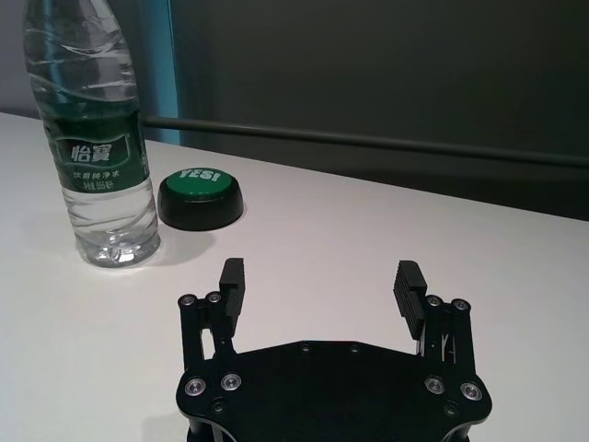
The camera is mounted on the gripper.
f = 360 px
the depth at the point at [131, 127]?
Approx. 24.9 centimeters.
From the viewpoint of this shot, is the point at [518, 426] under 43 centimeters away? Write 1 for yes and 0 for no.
1
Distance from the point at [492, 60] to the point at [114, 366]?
Approx. 78.9 centimeters.
